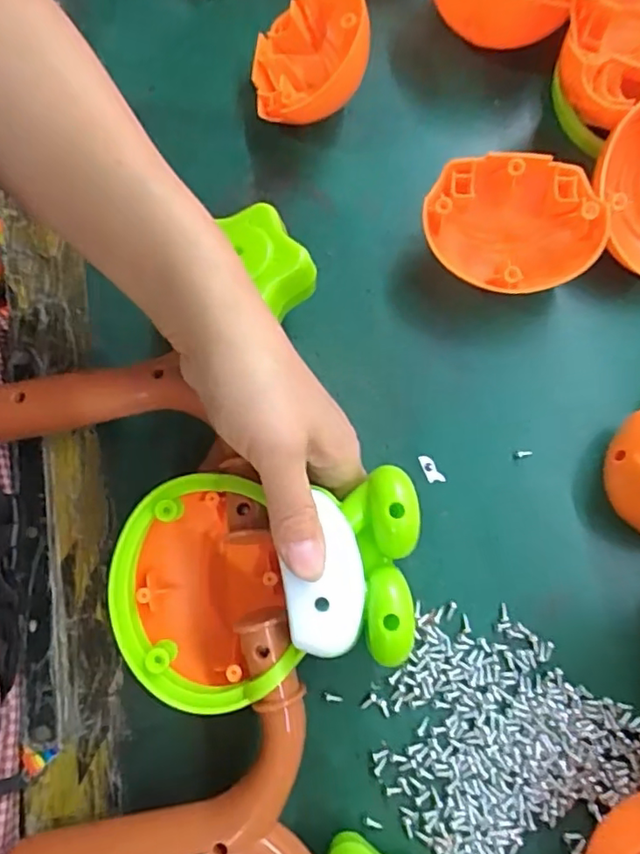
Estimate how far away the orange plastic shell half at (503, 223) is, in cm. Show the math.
Opposite edges: (422, 223), (608, 223)
True size ≈ 10.3 cm
Apparent size = 608 − 422 = 186 px
Focal length ≈ 580 px
Distance from the camera = focal length × true size / apparent size = 580 × 10.3 / 186 = 32.1 cm
